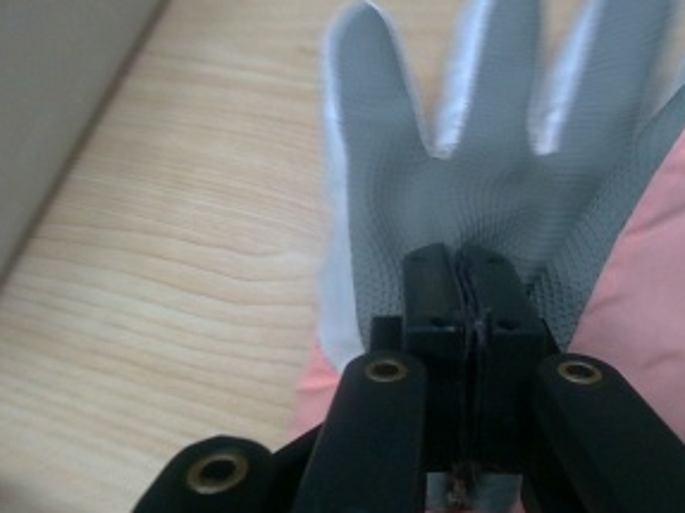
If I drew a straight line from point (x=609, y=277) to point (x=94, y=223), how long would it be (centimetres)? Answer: about 20.0 centimetres
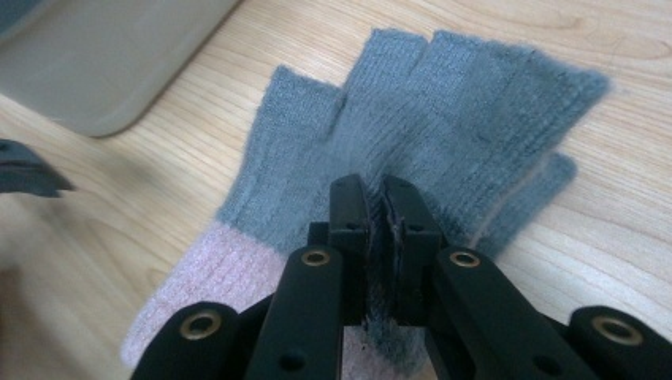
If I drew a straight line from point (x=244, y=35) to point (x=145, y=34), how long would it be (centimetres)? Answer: about 5.9 centimetres
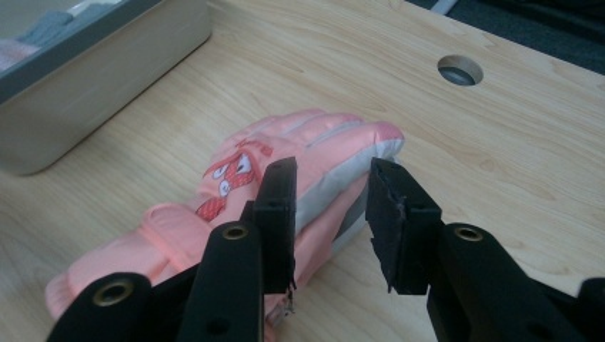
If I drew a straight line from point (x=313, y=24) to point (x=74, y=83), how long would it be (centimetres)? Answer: about 25.8 centimetres
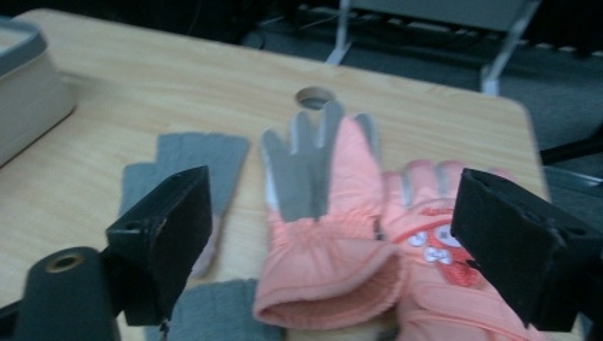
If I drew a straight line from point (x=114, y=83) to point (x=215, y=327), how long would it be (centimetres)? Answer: about 34.9 centimetres
